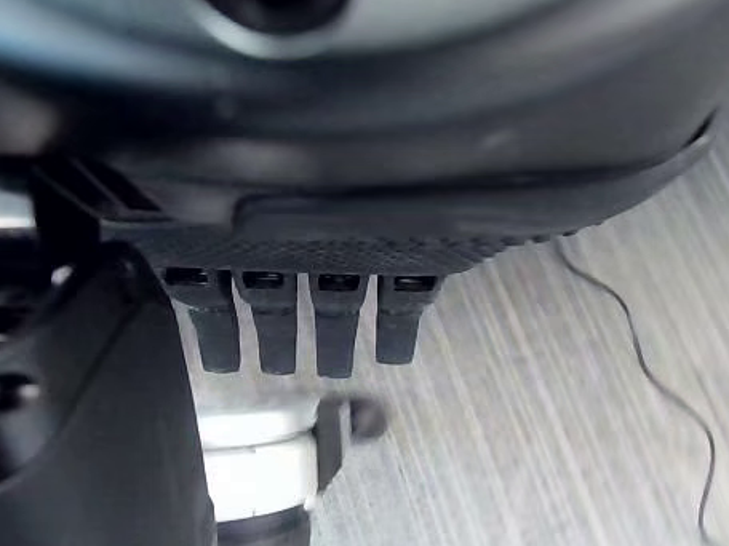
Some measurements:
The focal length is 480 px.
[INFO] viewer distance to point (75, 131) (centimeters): 5.2
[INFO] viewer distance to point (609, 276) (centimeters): 80.7
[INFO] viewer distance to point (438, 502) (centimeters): 61.3
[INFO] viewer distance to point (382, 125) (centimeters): 5.6
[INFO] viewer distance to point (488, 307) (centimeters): 73.9
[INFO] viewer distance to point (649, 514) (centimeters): 64.9
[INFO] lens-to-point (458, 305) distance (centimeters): 73.2
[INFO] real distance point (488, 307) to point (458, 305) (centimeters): 4.7
